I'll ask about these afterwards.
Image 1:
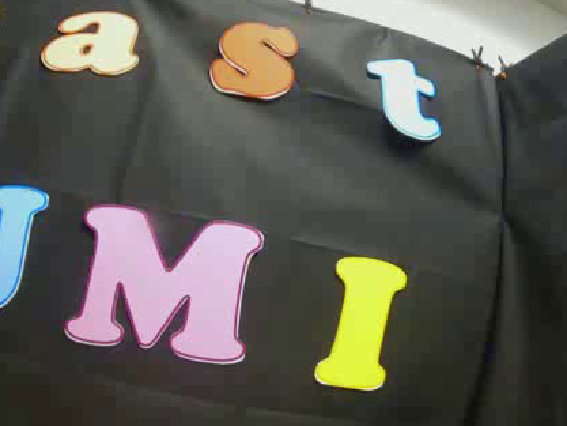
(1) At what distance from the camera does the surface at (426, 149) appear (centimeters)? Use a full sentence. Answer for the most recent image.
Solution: From where the picture was taken, the surface at (426, 149) is about 98.6 centimeters away.
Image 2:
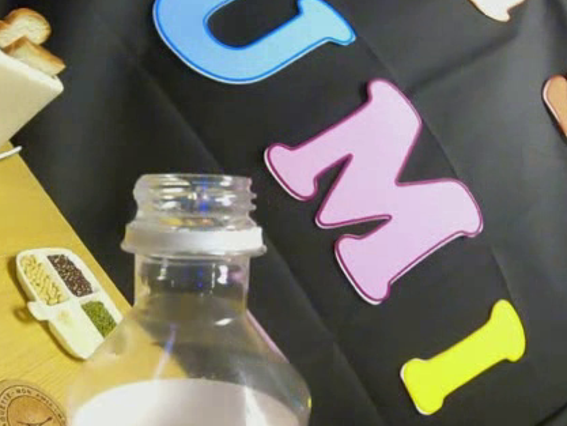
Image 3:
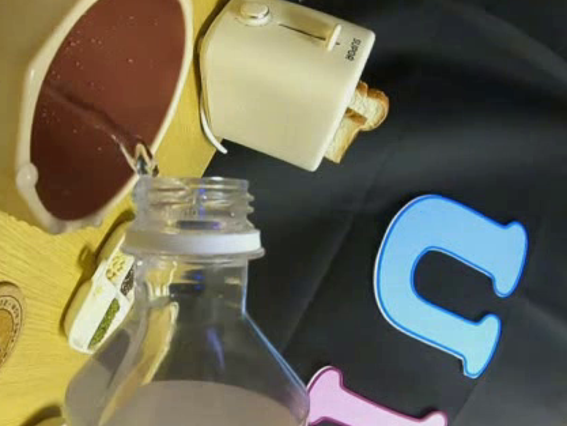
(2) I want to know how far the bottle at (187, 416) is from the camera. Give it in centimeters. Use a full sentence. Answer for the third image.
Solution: The camera is separated from the bottle at (187, 416) by 8.1 centimeters.
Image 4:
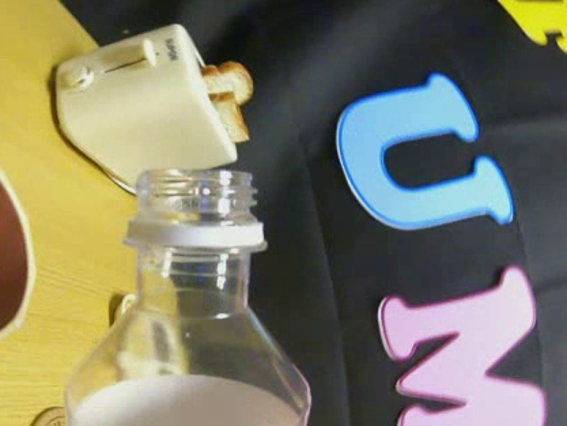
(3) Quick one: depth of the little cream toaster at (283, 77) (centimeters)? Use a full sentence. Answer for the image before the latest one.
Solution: By my estimate, the little cream toaster at (283, 77) is 40.6 centimeters from the camera.
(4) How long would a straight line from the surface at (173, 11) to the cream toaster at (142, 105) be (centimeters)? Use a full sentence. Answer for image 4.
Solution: Taking depth into account, the surface at (173, 11) and the cream toaster at (142, 105) are 61.3 centimeters apart.
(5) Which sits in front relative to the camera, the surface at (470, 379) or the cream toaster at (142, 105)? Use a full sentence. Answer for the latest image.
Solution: Out of the surface at (470, 379) and the cream toaster at (142, 105), closest to the camera is the cream toaster at (142, 105).
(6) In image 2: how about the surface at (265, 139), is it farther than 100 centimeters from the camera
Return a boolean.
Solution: false
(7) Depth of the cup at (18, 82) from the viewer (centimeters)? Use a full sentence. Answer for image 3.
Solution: Measured from the camera, the cup at (18, 82) is 6.7 centimeters away.
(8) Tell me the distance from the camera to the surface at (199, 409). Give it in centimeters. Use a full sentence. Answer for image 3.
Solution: From where the picture was taken, the surface at (199, 409) is about 8.3 centimeters away.
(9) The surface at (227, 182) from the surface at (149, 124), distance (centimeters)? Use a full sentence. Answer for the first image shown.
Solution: Measured point to point, the surface at (227, 182) and the surface at (149, 124) are 21.6 centimeters apart.
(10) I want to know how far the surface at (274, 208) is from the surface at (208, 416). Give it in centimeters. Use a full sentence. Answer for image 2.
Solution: distance from the surface at (274, 208) to the surface at (208, 416) is roughly 65.9 centimeters
